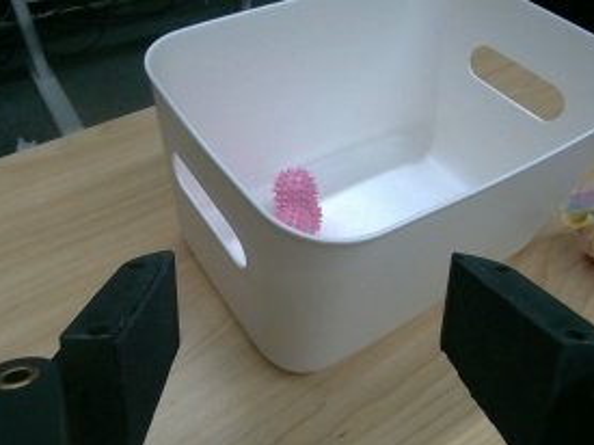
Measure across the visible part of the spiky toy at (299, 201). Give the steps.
True span ~ 3.3 cm
Endpoints: (273, 201), (318, 201)
Span in pixels = 318 - 273 = 45 px
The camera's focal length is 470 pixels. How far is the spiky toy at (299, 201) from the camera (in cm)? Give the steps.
Depth = focal length * true span / span in pixels = 470 * 3.3 / 45 = 34.5 cm
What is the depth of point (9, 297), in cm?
32.8
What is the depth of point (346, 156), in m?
0.42
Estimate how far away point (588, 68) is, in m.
0.30
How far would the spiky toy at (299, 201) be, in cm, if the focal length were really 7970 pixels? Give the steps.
Depth = focal length * true span / span in pixels = 7970 * 3.3 / 45 = 584.5 cm
